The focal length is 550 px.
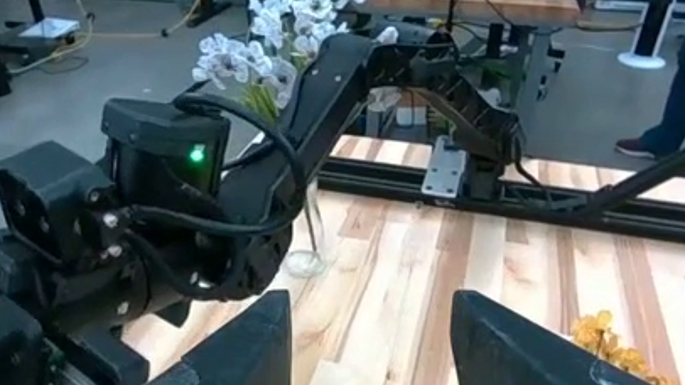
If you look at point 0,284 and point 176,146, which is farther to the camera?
point 176,146

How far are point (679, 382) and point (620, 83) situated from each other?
343.4 cm

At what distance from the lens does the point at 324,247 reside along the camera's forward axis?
0.72 metres

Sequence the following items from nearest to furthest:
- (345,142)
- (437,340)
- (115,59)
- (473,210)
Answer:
(437,340) < (473,210) < (345,142) < (115,59)

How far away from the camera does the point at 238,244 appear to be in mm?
338

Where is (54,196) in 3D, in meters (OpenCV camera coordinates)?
(-0.130, 0.002, 0.240)

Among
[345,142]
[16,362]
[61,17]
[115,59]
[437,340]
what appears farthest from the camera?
[61,17]

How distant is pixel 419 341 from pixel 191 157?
14.88 inches

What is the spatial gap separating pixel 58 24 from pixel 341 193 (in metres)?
4.27

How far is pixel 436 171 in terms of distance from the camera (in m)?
0.86

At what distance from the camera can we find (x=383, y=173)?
0.87 m

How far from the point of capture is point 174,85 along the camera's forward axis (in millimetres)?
3565

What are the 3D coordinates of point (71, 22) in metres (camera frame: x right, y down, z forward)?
(-2.125, -1.327, 4.251)

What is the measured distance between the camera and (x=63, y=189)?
0.24m

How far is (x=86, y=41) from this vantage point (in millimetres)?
4309

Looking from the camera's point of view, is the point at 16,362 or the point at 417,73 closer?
the point at 16,362

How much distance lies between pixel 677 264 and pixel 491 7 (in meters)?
1.43

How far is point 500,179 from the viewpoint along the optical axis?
78.2cm

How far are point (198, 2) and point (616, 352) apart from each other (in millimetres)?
4778

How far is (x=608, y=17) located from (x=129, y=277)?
4.79 meters

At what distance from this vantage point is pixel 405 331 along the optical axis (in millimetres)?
598

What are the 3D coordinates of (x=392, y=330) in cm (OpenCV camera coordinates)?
(5.4, 15.2, 60.0)

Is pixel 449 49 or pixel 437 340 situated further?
pixel 437 340
